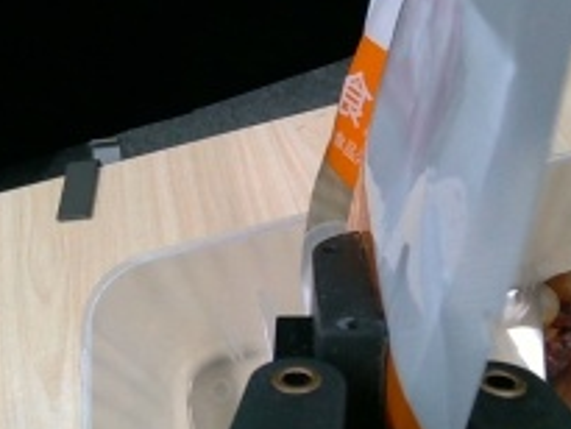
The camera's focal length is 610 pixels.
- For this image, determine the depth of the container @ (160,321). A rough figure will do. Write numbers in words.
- Twenty-six centimetres.
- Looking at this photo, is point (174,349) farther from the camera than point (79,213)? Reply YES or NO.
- NO.
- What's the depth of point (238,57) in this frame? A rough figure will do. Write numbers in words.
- Eighty-nine centimetres.
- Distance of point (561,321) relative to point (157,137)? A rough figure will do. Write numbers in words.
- One hundred centimetres.
